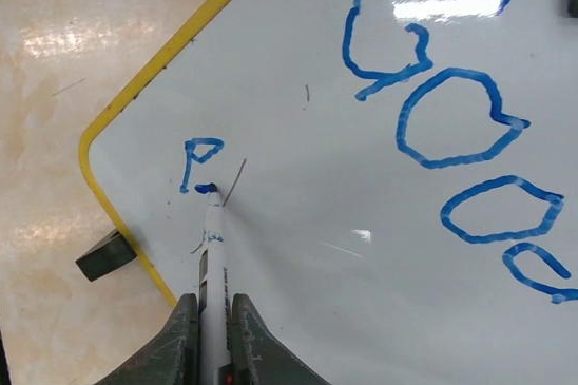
The distance between the lens and the blue handwritten lettering located at <509, 179> is 12.9 cm.
From the image, the width of the blue handwritten lettering located at <509, 179> is estimated at 1.9 cm.
Taking depth into account, the blue handwritten lettering located at <509, 179> and the board located at <444, 118> are 2.5 cm apart.
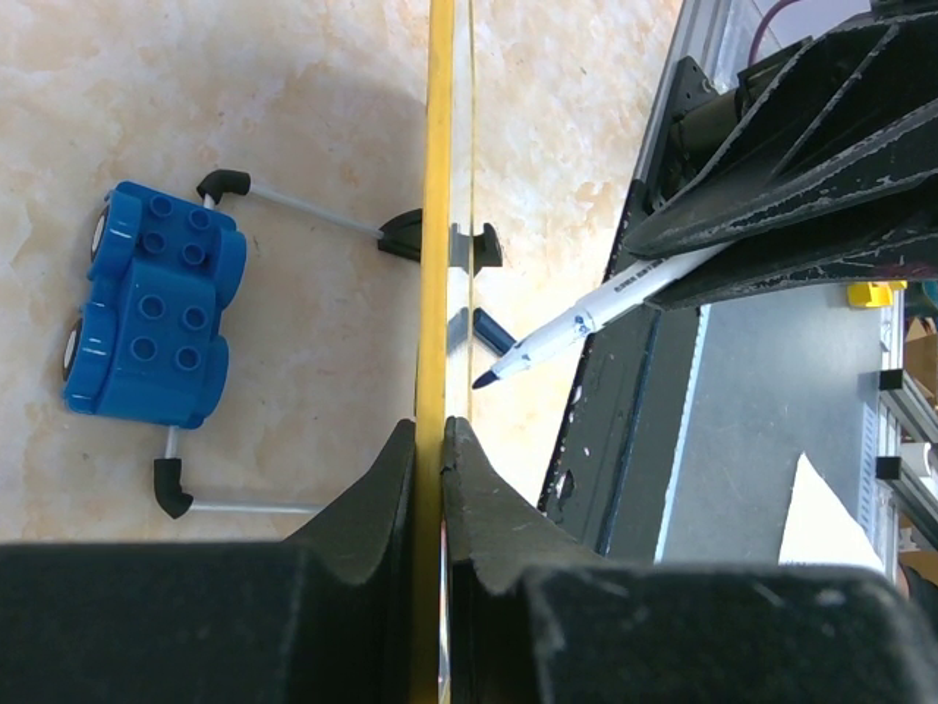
The distance between the lens and the blue block located at <147, 358> is 23.3 cm.
From the image, the width of the blue block located at <147, 358> is estimated at 4.9 cm.
Taking depth into account, the blue block located at <147, 358> and the marker located at <651, 275> are 17.7 cm apart.
